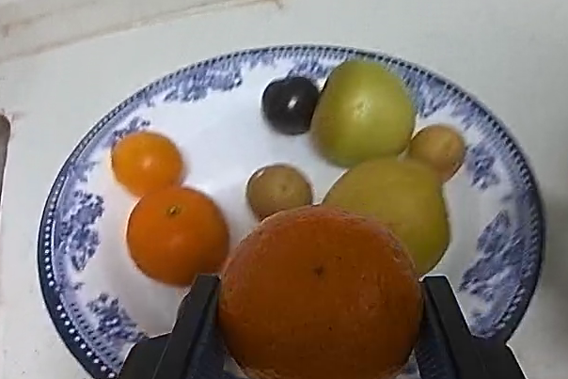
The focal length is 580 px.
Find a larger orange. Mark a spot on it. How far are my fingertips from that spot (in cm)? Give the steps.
Where the fingertips would meet: at (318, 294), depth ≈ 13.1 cm
Larger orange: at (318, 309), depth ≈ 9.4 cm
Ahead = object depth - fingertip depth = 9.4 - 13.1 = -3.7 cm
Right of the fingertips ≈ 0.0 cm
Down from the fingertips ≈ -0.7 cm
Distance = sqrt(ahead^2 + right^2 + down^2) = sqrt((-3.7)^2 + 0.0^2 + (-0.7)^2) = 3.8 cm
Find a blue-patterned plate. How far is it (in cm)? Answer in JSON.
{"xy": [103, 305], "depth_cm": 21.0}
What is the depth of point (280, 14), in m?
0.380
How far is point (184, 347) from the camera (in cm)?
8.8
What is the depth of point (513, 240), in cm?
22.4
